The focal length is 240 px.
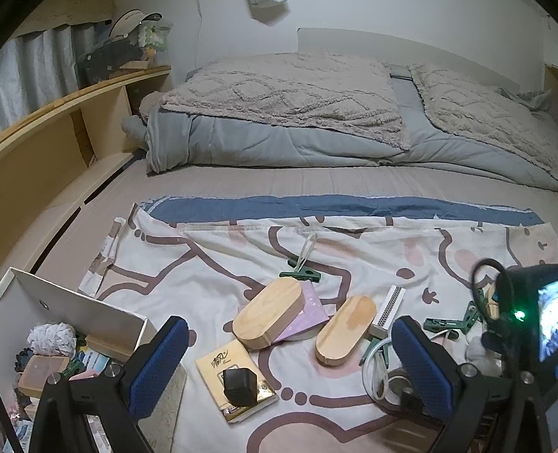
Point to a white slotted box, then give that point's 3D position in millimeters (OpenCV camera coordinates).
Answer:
(389, 305), at (120, 84, 235)

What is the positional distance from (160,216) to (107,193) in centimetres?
29.9

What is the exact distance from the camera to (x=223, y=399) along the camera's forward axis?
0.568 ft

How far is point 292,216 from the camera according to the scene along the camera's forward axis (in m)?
0.373

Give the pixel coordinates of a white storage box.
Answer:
(80, 315)

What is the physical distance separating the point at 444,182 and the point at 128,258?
2.320 feet

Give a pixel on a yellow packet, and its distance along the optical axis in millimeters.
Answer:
(211, 368), 198 millimeters

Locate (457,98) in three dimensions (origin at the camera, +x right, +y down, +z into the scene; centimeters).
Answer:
(56.1, -43.3, 54.7)

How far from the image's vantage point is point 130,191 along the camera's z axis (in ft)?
1.790

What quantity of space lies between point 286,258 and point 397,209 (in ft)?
0.699

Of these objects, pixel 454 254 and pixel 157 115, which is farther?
pixel 157 115

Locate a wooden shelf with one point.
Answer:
(53, 137)

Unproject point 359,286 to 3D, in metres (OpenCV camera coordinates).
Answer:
(0.099, 0.073, 0.281)

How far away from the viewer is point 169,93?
1.870 ft

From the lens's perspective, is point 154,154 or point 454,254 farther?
point 154,154

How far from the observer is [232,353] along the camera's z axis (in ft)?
0.693

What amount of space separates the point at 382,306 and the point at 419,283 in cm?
7.6

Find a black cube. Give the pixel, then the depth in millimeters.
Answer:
(241, 386), 164 millimeters

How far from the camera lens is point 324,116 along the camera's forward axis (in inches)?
22.84

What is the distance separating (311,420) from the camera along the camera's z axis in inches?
6.62

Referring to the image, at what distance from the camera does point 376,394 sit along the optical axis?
0.178 m

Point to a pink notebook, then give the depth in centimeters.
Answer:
[314, 315], 24.6 centimeters
